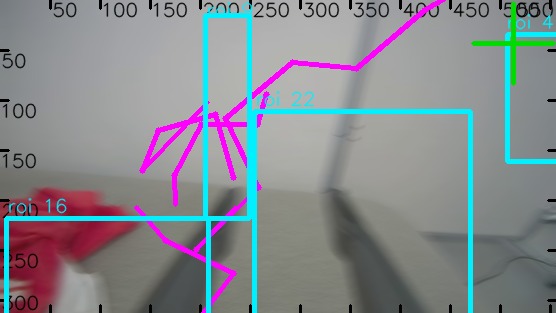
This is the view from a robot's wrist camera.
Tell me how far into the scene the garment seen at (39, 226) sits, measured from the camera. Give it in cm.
I'd estimate 19.9 centimetres.
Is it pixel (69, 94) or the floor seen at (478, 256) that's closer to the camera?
Pixel (69, 94) is the nearer one.
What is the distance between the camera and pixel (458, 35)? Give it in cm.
59.0 centimetres.
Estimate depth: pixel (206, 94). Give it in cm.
I'd say 54.7 centimetres.
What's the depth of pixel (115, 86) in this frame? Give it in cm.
About 51.3 centimetres.
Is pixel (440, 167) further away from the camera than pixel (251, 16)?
yes
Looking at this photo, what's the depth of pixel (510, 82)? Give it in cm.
66.2 centimetres.
